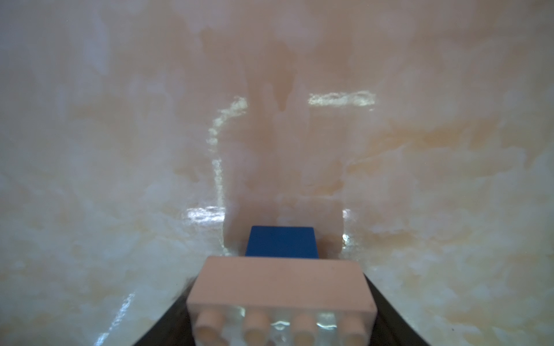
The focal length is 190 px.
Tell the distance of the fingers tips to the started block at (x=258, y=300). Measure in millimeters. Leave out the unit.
38
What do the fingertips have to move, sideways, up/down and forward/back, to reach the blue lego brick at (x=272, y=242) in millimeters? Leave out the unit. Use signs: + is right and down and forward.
-2, -19, 5
